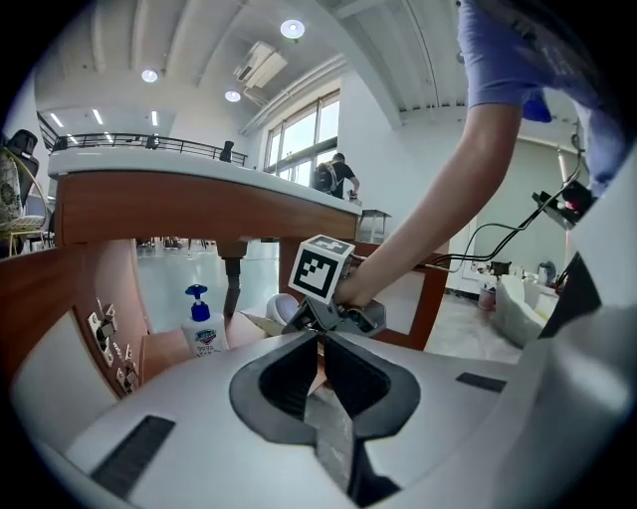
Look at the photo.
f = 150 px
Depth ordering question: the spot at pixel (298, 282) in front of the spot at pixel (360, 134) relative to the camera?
yes
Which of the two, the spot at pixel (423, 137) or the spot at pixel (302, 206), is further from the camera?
the spot at pixel (423, 137)
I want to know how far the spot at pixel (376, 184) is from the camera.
223.1 centimetres
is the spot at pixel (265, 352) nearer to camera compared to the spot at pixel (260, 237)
yes
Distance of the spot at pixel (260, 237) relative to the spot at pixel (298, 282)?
8.9 centimetres
